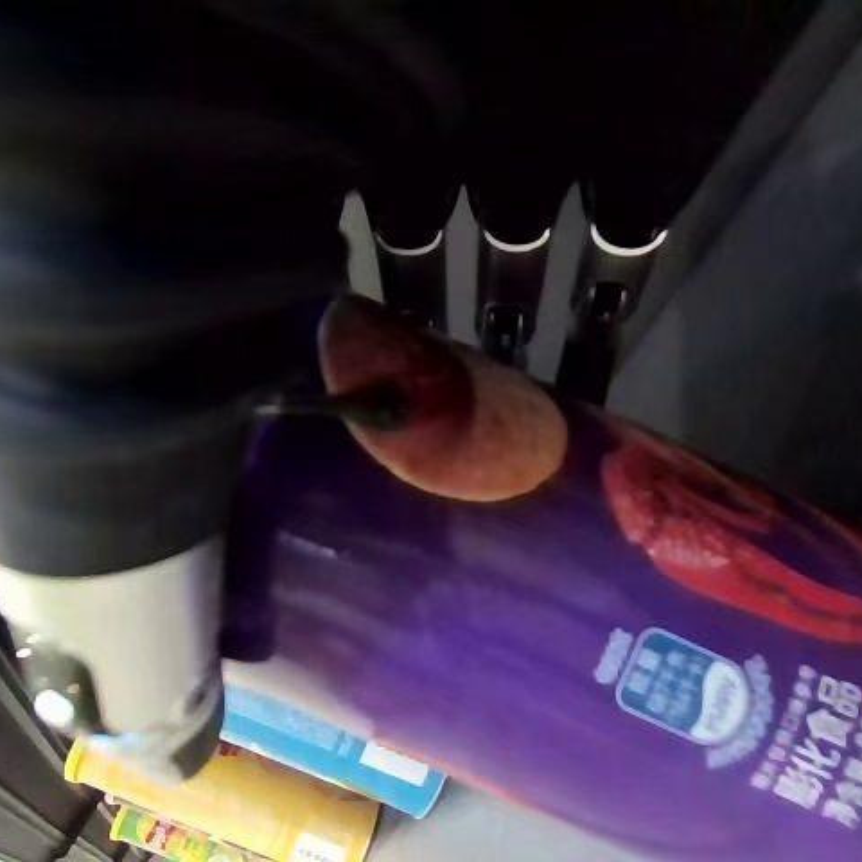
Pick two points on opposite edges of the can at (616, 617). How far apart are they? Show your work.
Actual span ≈ 6.3 cm
Edges: (535, 807), (688, 451)
Span in pixels = √((688 − 535)² + (807 − 451)²) = 387 px
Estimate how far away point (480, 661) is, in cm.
7.9
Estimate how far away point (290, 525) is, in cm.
8.1
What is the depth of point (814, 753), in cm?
7.9
